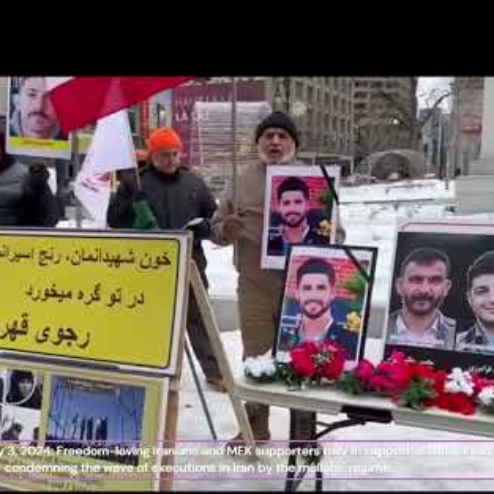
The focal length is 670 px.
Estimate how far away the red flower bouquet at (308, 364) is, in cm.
283.6
